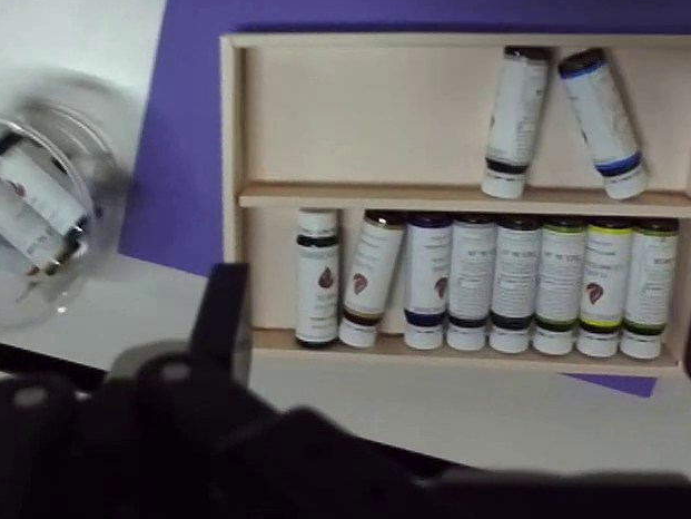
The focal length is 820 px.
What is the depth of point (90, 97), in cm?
45.6
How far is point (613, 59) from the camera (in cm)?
42.7
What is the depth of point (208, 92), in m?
0.451
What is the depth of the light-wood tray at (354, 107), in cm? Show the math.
Physical size ≈ 18.3 cm
Edge pixels: (506, 367), (511, 34)
Apparent size = √((511 − 506)² + (367 − 34)²) = 333 px
Depth = focal length × physical size ÷ apparent size = 820 × 18.3 ÷ 333 = 45.1 cm
